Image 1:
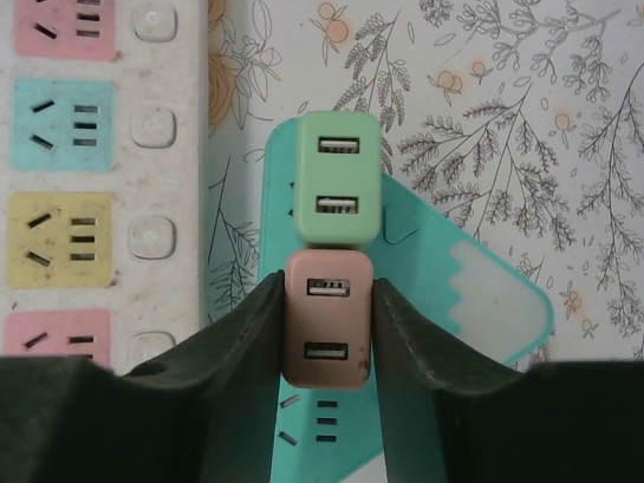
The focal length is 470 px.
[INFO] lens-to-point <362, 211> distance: 136 mm
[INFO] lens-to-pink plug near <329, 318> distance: 135 mm
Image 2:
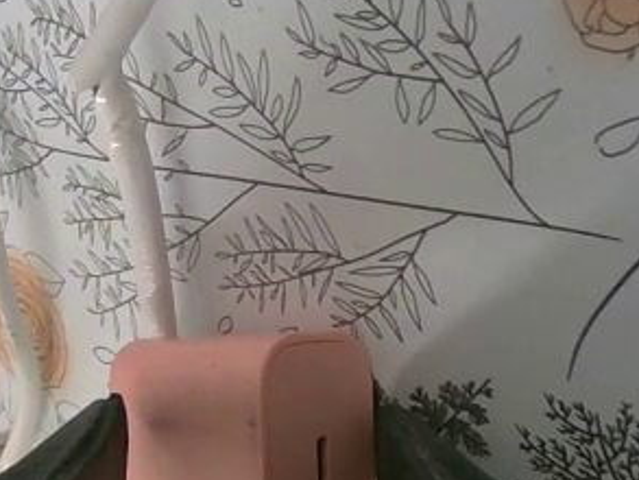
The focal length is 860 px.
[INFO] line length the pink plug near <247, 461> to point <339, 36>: 67 mm
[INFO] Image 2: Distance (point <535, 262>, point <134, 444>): 78 mm
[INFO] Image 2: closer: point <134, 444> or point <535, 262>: point <535, 262>
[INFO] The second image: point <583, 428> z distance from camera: 126 mm
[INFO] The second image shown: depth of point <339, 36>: 135 mm
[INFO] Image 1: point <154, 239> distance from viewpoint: 172 mm
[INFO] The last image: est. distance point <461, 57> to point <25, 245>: 131 mm
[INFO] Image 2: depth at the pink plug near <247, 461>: 132 mm
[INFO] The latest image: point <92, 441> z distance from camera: 119 mm
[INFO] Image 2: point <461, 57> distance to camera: 123 mm
